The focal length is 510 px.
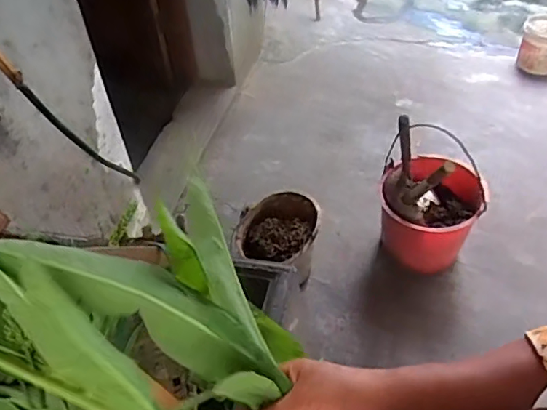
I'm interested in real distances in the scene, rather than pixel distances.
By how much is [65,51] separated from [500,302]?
4.564 ft

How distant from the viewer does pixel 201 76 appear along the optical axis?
2283 millimetres

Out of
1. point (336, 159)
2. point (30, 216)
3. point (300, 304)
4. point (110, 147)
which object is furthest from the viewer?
point (336, 159)

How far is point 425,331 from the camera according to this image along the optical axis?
1522 mm

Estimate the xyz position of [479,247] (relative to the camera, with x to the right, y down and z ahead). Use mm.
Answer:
(676, 139, 1674)

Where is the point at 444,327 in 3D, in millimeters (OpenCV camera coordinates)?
(509, 365, 1529)

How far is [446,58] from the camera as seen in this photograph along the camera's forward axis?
2643 millimetres

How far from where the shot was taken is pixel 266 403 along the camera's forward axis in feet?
1.367

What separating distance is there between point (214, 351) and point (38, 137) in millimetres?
827

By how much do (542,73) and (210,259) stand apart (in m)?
2.478

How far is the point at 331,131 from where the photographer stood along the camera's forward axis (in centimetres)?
216.1

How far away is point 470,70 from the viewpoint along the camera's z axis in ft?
8.328

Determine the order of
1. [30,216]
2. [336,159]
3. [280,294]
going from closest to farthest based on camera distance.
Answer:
1. [280,294]
2. [30,216]
3. [336,159]

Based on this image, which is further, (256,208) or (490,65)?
(490,65)

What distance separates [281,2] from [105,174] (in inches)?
43.60

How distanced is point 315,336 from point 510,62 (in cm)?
191.4

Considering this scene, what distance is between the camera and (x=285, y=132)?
7.096 feet

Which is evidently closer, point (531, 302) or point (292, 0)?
point (531, 302)

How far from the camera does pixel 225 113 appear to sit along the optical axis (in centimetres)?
218.2

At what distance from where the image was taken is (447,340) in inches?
59.05

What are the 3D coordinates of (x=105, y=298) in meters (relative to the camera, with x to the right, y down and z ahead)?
(-0.128, 0.071, 0.390)

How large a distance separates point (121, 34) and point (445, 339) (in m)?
1.612

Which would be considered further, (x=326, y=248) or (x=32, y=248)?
(x=326, y=248)
